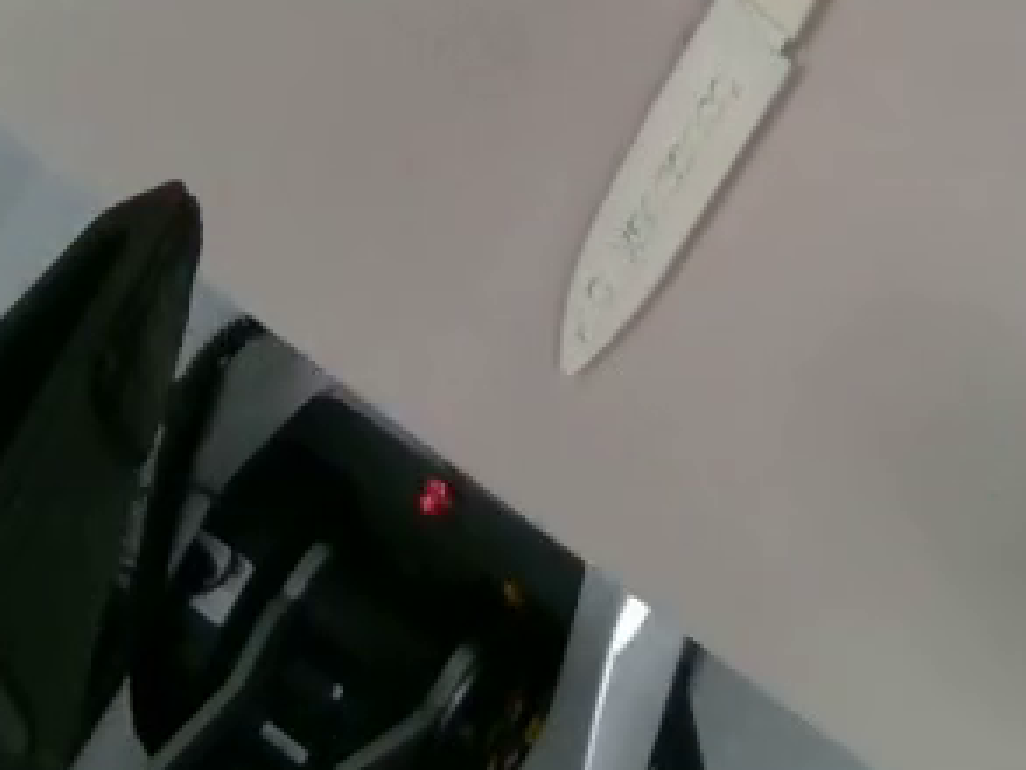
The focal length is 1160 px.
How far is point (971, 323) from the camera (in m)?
0.287
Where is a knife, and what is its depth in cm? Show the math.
Pixel: (733, 68)
Opposite edges: (707, 8), (786, 54)
Size in the image = sqrt((786 - 707)^2 + (54 - 8)^2) = 91 px
True size ≈ 2.4 cm
Distance = focal length * true size / size in the image = 1160 * 2.4 / 91 = 30.6 cm
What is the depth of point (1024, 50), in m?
0.292
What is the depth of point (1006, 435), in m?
0.282
